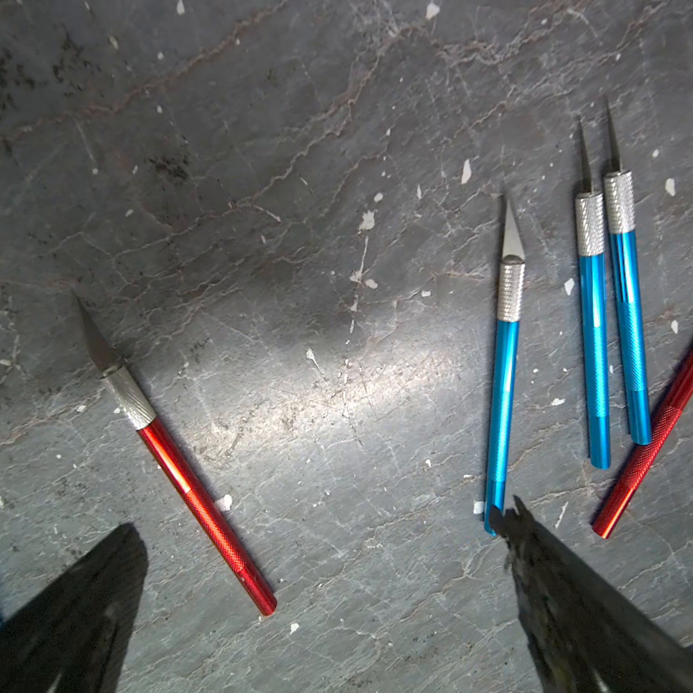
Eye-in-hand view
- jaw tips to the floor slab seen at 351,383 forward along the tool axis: 5.9 cm.
